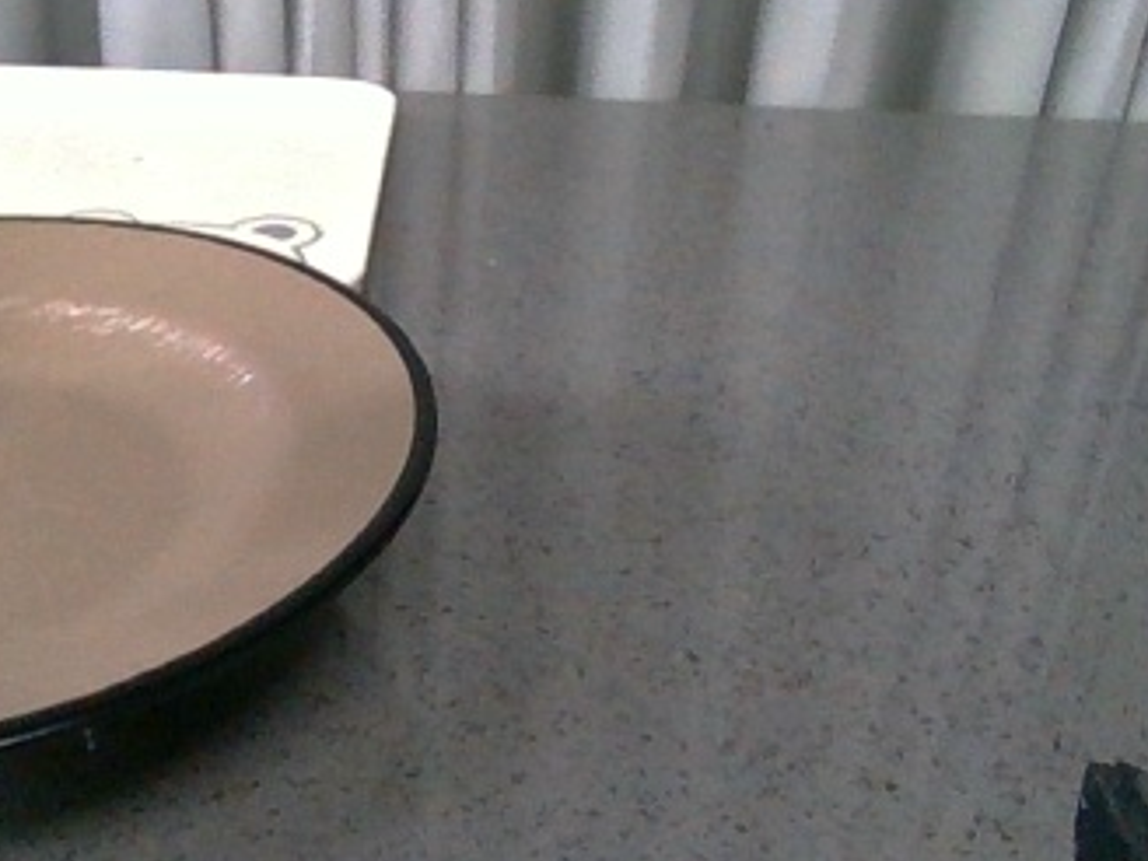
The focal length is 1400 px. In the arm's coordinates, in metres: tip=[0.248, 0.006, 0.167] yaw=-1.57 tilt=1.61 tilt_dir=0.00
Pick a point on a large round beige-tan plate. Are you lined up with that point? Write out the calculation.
Large round beige-tan plate: at (29, 470)
Where the gripper would land if lowered vertically: below the picture
Error right in the picture ≈ -0.089 m
Error up in the picture ≈ 0.209 m
Picture right, in the arm's axes = (cos(yaw), sin(yaw)) = (cos(-1.57), sin(-1.57)) = (0.001, -1.000)
Picture up, in the arm's axes = (-sin(yaw), cos(yaw)) = (1.000, 0.001)
Move = error right × picture right + error up × picture up = -0.089 × (0.001, -1.000) + 0.209 × (1.000, 0.001) = (0.209, 0.089) m
New position = tip + move = (0.248, 0.006) + (0.209, 0.089) = (0.457, 0.095) m
Length of the move = √(0.209² + 0.089²) = 0.227 m
Lined up (within 0.02 m)? 0.227 ≥ 0.02, so no
